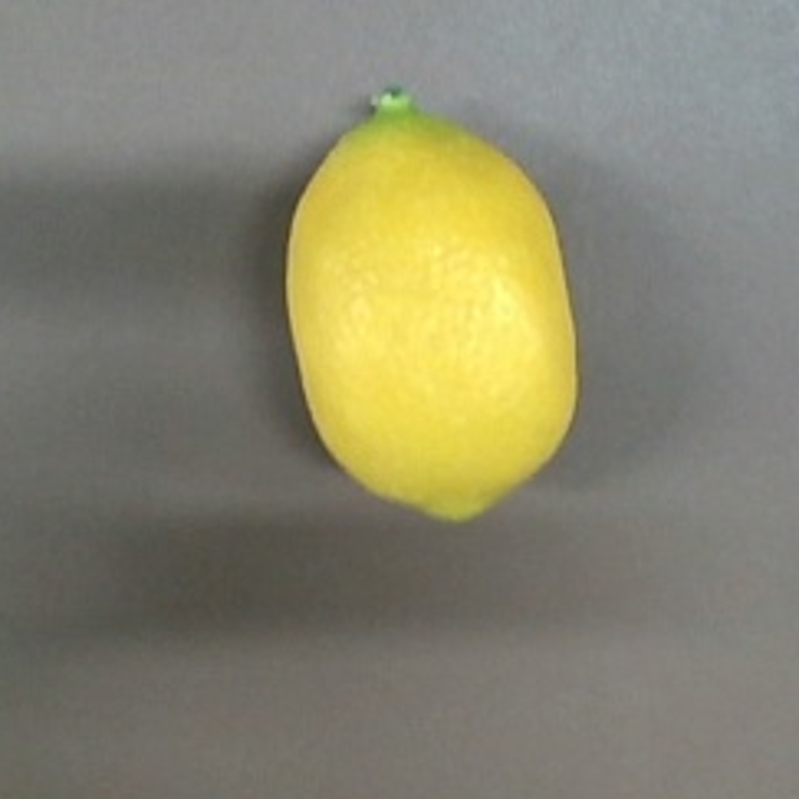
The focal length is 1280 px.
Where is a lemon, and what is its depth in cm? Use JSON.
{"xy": [429, 294], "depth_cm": 25.3}
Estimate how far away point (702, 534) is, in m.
0.317
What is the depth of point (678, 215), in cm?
30.1
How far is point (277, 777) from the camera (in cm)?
33.2
